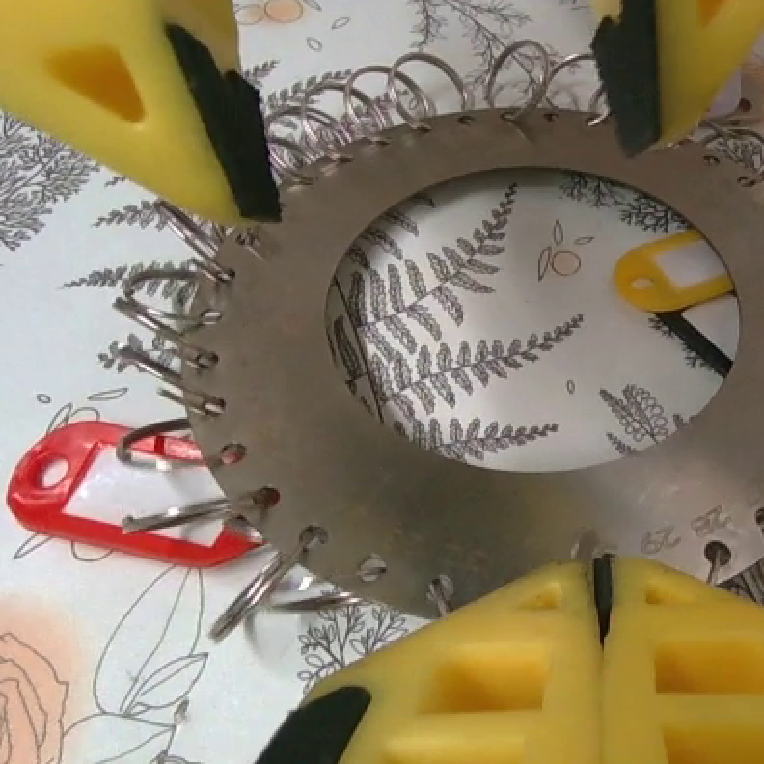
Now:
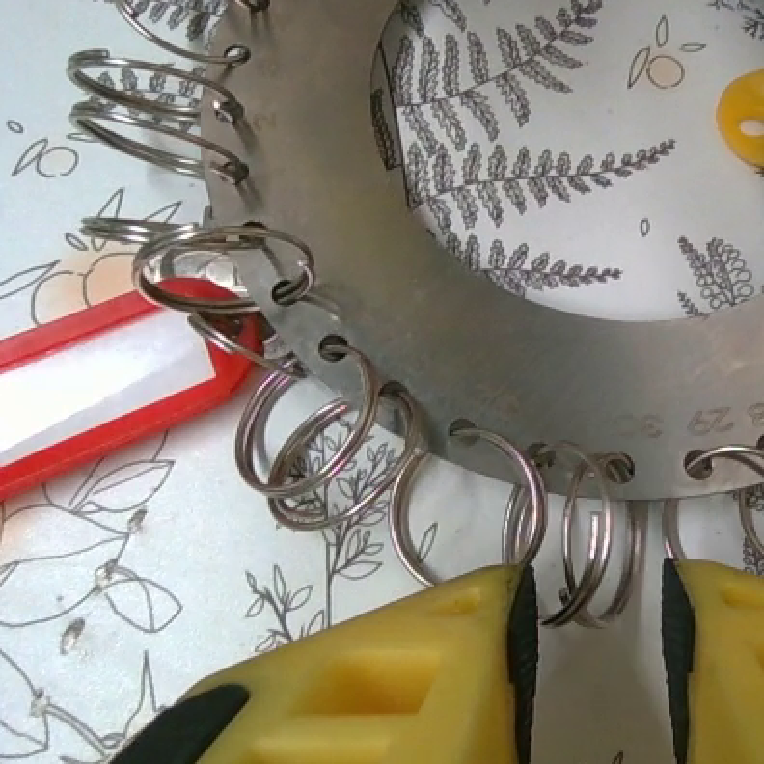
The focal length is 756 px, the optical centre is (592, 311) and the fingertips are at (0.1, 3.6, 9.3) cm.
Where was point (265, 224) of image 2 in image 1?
[243, 444]
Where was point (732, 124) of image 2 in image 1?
[625, 284]
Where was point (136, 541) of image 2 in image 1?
[182, 730]
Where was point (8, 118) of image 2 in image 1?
[37, 392]
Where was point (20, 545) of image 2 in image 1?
[79, 754]
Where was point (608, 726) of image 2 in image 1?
out of view
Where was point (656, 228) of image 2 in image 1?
[580, 386]
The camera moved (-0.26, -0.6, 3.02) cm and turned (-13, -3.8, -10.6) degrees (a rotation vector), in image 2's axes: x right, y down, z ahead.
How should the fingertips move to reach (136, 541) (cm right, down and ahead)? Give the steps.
In image 1: (182, 730)
Lens distortion: small
Corrected for the turn = (182, 730) rotated by (13, 3.8, 10.6) degrees = (227, 453)
Disparity in x = 227 − 136 = 91 px
Pixels from centre = 227 − 592 = -365 px
Depth = (focal length × move right − pixels from centre × move ahead) ÷ disparity = (756 × (-0.26) − (-365) × 3.02) ÷ 91 = (-196.56 − (-1102.3)) ÷ 91 = 905.74 ÷ 91 = 10.0 cm
Right of the camera = (x − centre x) × depth ÷ focal length = (136 − 592) × 10.0 ÷ 756 = -6.0 cm
Down from the camera = (y − centre y) × depth ÷ focal length = (541 − 311) × 10.0 ÷ 756 = 3.0 cm
From the fingertips = (right, down, depth) − fingertips = (-6.0, 3.0, 10.0) − (0.1, 3.6, 9.3) = (-6.1, -0.6, 0.7) cm
If I closed now, would that point be between the fingertips? no
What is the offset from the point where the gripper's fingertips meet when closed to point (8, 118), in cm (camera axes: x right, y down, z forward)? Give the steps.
In image 1: (37, 392)
Lens distortion: small
Corrected for the turn = (37, 392) rotated by (13, 3.8, 10.6) degrees = (113, 124)
Disparity in x = 113 − 8 = 105 px
Pixels from centre = 113 − 592 = -479 px
Depth = (focal length × move right − pixels from centre × move ahead) ÷ disparity = (756 × (-0.26) − (-479) × 3.02) ÷ 105 = (-196.56 − (-1446.58)) ÷ 105 = 1250.02 ÷ 105 = 11.9 cm
Right of the camera = (x − centre x) × depth ÷ focal length = (8 − 592) × 11.9 ÷ 756 = -9.2 cm
Down from the camera = (y − centre y) × depth ÷ focal length = (118 − 311) × 11.9 ÷ 756 = -3.0 cm
From the fingertips = (right, down, depth) − fingertips = (-9.2, -3.0, 11.9) − (0.1, 3.6, 9.3) = (-9.3, -6.6, 2.6) cm
If I closed now, would that point be between the fingertips? no
